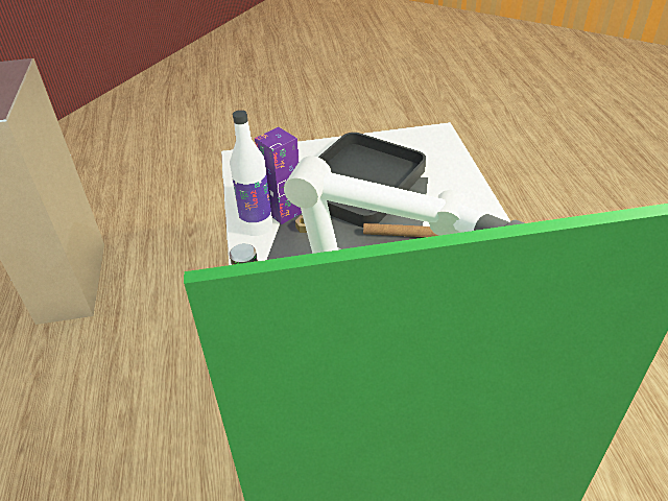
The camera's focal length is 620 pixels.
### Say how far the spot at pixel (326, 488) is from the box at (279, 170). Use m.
0.67 meters

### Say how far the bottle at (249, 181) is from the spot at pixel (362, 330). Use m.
0.62 meters

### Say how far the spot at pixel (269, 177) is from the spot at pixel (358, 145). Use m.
0.39 meters

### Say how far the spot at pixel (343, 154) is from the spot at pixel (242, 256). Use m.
0.59 meters

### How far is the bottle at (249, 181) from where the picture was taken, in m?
1.34 meters

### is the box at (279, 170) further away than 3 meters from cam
No

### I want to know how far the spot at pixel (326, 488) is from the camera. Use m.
1.09 meters

